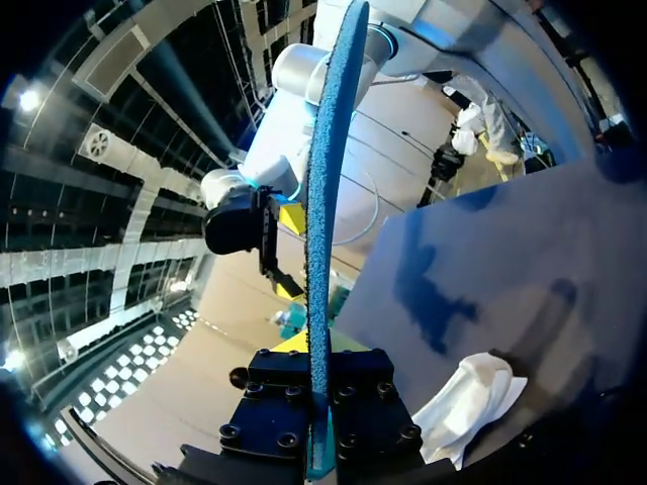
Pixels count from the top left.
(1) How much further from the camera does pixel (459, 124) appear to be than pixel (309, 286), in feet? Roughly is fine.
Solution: 5
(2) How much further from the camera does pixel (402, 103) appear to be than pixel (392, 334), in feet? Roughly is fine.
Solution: 5
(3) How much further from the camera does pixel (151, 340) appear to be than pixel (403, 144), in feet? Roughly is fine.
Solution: 9
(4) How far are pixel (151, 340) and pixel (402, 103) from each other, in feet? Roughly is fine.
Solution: 29
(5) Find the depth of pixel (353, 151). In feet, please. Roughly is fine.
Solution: 7
